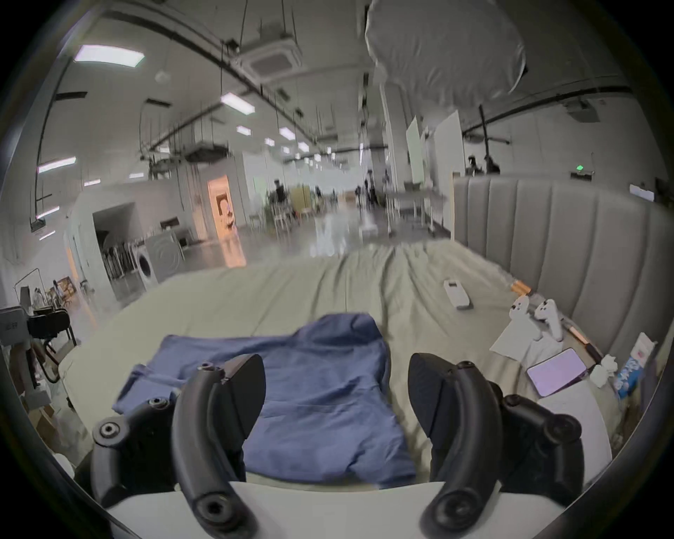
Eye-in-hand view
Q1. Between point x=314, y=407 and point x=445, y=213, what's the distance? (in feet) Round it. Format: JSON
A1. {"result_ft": 11}

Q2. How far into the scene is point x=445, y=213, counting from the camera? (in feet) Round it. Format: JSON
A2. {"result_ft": 10}

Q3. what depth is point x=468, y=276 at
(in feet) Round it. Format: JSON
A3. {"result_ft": 2}

